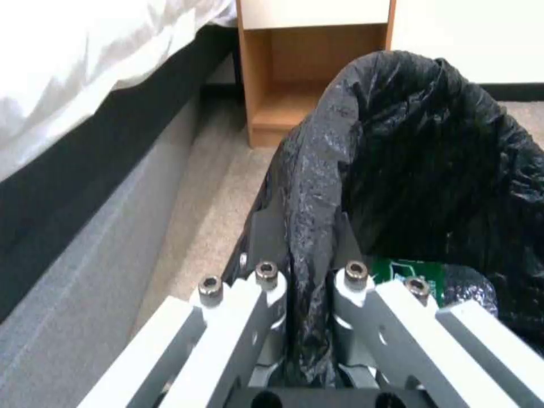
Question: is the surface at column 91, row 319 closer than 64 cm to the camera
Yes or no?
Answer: yes

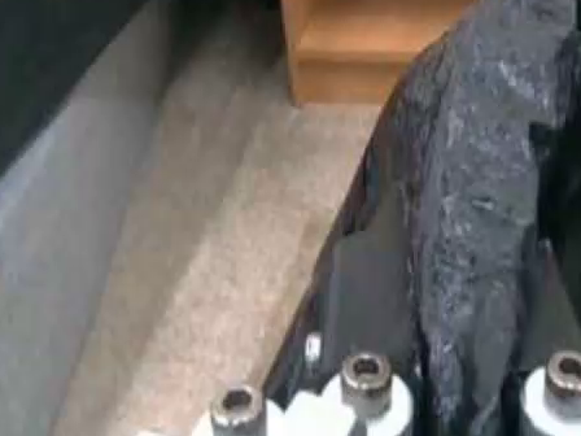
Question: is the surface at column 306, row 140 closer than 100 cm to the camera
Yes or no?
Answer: yes

